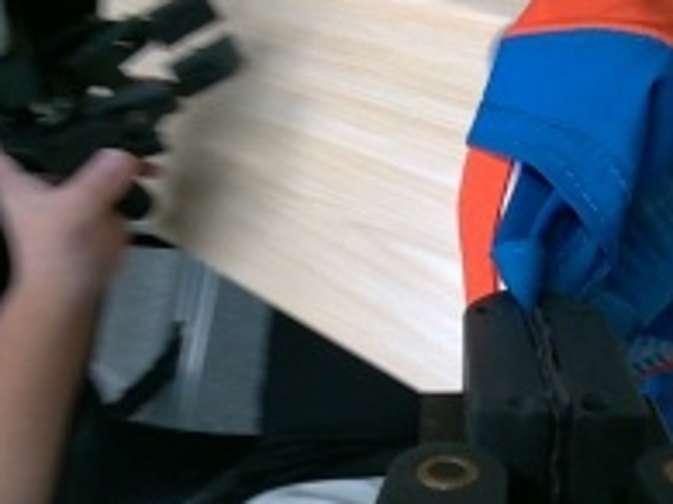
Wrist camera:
Operator: Tell me how far into the scene the spot at (440,478) sits, measured from the camera. (Unit: cm) Reply in plain English.
Robot: Approximately 7.0 centimetres.
Operator: Tell me how far into the scene the spot at (84,94) sits, measured from the camera. (Unit: cm) Reply in plain English.
Robot: Approximately 44.1 centimetres.
Operator: Tell me how far into the scene the spot at (94,163) sits, measured from the camera. (Unit: cm) Reply in plain English.
Robot: Approximately 42.8 centimetres.
Operator: Tell me how far into the scene the spot at (526,491) sits, measured from the camera. (Unit: cm) Reply in plain English.
Robot: Approximately 7.9 centimetres.
Operator: Tell me how far into the scene the spot at (115,91) sits, measured from the camera. (Unit: cm) Reply in plain English.
Robot: Approximately 45.1 centimetres.
Operator: Tell me how far into the scene the spot at (408,5) sits, measured from the camera. (Unit: cm) Reply in plain English.
Robot: Approximately 39.7 centimetres.
Operator: What's the range from the camera to the spot at (198,56) (cm)? Reply in plain English.
Robot: Its depth is about 43.5 centimetres.
